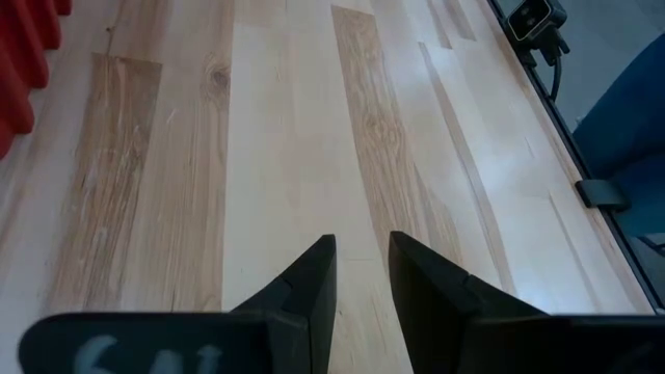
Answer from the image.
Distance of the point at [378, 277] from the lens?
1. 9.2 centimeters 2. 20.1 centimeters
2. 20.1 centimeters
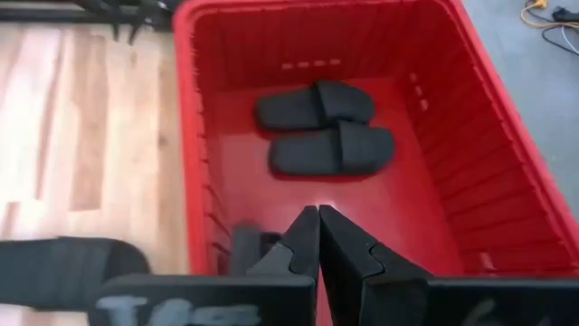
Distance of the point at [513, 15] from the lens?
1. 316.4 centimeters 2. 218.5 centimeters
2. 218.5 centimeters
